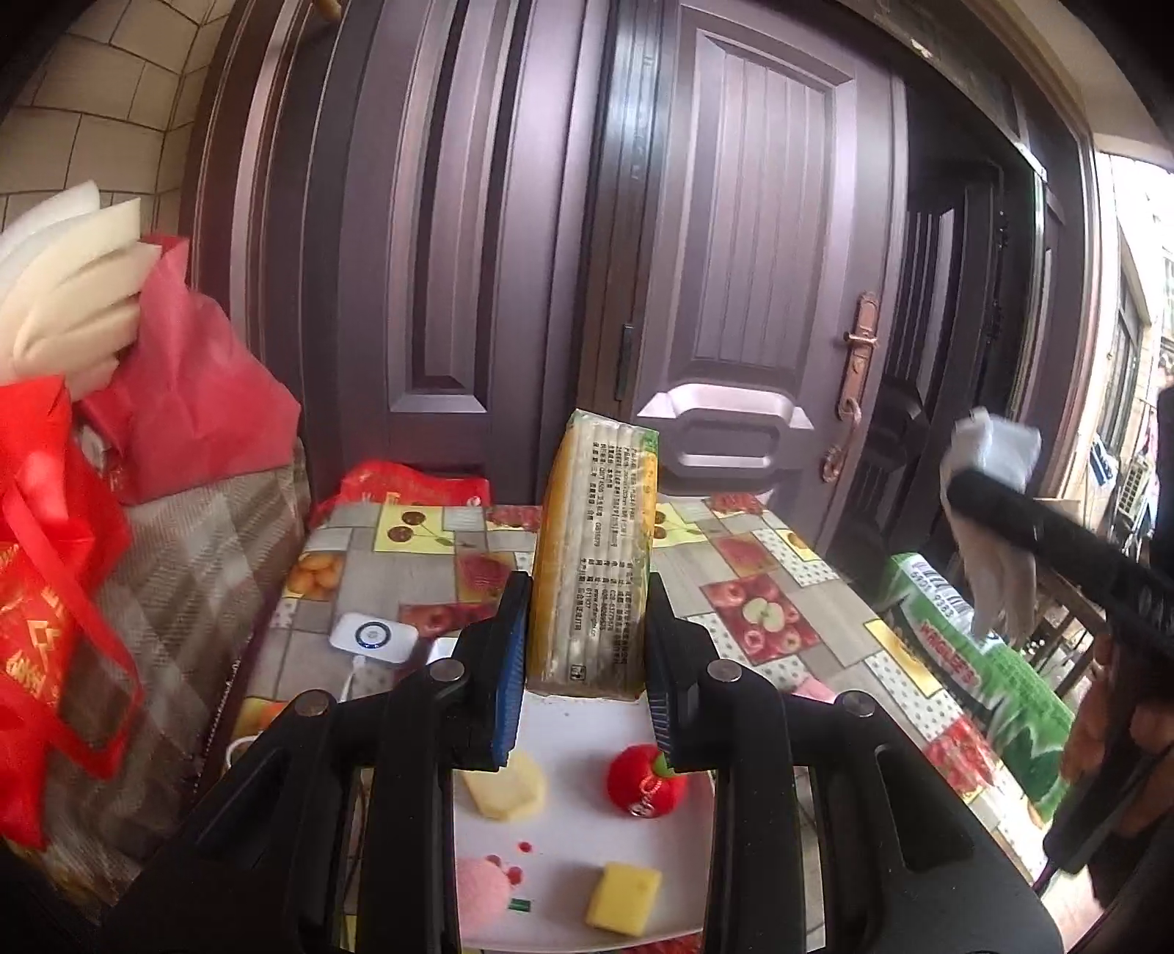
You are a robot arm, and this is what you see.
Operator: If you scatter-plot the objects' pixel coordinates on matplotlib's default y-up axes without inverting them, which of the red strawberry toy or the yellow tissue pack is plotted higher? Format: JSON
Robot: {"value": "the red strawberry toy"}
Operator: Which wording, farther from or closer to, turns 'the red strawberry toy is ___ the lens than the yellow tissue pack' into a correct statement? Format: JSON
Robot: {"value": "farther from"}
